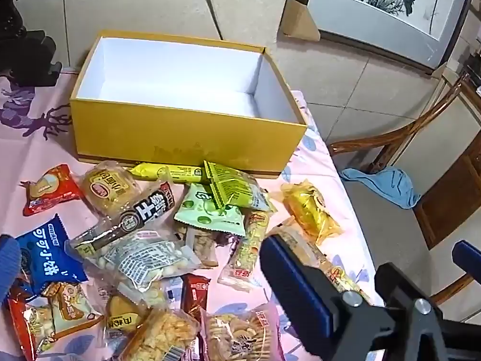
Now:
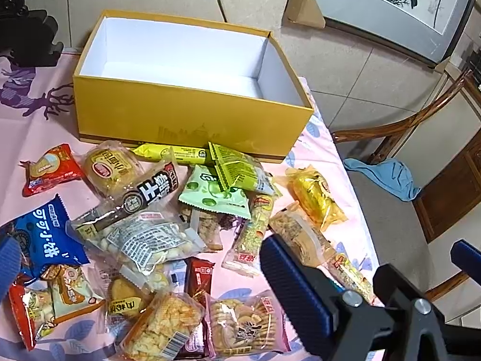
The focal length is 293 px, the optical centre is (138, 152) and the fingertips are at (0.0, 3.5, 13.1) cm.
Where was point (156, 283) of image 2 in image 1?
[152, 299]
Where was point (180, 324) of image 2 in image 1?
[175, 338]
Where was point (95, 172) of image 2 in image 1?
[93, 192]
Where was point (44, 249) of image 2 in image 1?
[44, 267]
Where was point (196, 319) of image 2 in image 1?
[191, 334]
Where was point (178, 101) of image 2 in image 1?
[172, 122]
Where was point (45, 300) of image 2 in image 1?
[45, 316]
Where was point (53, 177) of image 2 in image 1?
[52, 197]
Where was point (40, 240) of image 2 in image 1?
[40, 259]
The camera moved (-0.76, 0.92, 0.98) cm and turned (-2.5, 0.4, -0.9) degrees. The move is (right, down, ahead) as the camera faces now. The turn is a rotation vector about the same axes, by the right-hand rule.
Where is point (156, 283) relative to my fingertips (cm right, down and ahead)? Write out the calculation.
Same point in image 1: (152, 299)
Lens distortion: too large to triangulate
Estimated depth: about 28.1 cm
Right of the camera: about 1.9 cm
Down from the camera: about 13.5 cm
From the fingertips = (right, down, depth) - fingertips = (1.9, 13.5, 28.1) - (0.0, 3.5, 13.1) = (1.9, 10.0, 15.0) cm
Between the fingers? no
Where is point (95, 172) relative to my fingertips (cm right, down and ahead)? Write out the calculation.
Same point in image 1: (93, 192)
Lens distortion: small
Without the rotation = (93, 192) rotated by (2.5, -0.4, 0.9) degrees = (91, 178)
Shift in y = 178 - 172 = 6 px, too small to triangulate
Estimated depth: about 36.5 cm
Right of the camera = (x - centre x) * depth / focal length = (95 - 138) * 36.5 / 293 = -5.4 cm
Down from the camera = (y - centre y) * depth / focal length = (172 - 152) * 36.5 / 293 = 2.5 cm
From the fingertips = (right, down, depth) - fingertips = (-5.4, 2.5, 36.5) - (0.0, 3.5, 13.1) = (-5.4, -1.0, 23.4) cm
Between the fingers? no
